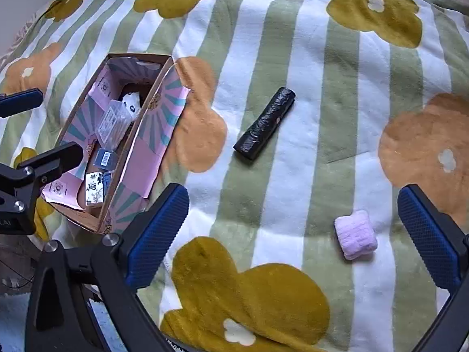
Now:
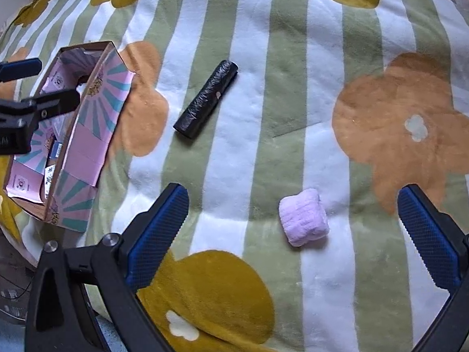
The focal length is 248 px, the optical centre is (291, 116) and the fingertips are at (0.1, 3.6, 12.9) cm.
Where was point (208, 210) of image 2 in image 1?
[267, 226]
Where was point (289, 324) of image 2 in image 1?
[340, 326]
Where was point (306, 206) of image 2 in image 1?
[362, 225]
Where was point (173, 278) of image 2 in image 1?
[235, 289]
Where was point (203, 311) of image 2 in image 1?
[265, 318]
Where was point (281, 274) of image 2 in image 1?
[337, 283]
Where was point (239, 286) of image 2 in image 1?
[299, 295]
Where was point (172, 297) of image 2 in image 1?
[232, 306]
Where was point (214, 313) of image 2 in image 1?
[274, 319]
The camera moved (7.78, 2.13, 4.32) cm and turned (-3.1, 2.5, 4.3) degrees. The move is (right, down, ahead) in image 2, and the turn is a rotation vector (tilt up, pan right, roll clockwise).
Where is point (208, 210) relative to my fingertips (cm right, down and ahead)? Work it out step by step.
Same point in image 1: (267, 226)
Lens distortion: too large to triangulate
Estimated depth ≈ 32.8 cm
Right of the camera ≈ -12.1 cm
Down from the camera ≈ 13.6 cm
From the fingertips = (right, down, depth) - fingertips = (-12.1, 13.6, 32.8) - (0.1, 3.6, 12.9) = (-12.2, 10.0, 19.9) cm
Would the fingertips close on that exact spot? no
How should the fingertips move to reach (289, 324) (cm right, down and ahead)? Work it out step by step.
Same point in image 1: (340, 326)
Lens distortion: too large to triangulate
Estimated depth ≈ 21.0 cm
Right of the camera ≈ -0.2 cm
Down from the camera ≈ 23.9 cm
From the fingertips = (right, down, depth) - fingertips = (-0.2, 23.9, 21.0) - (0.1, 3.6, 12.9) = (-0.3, 20.3, 8.1) cm
Would the fingertips close on that exact spot? no
